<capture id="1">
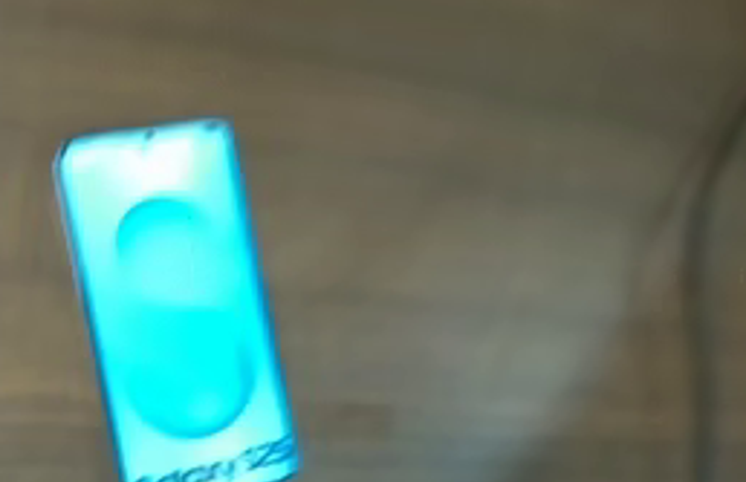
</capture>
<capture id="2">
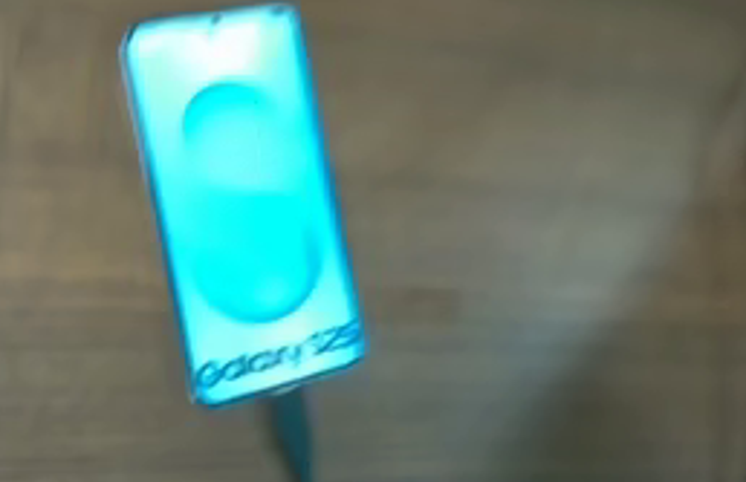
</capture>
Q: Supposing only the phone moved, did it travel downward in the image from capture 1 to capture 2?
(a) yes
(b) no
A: b
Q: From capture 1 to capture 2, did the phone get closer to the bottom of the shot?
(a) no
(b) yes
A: a
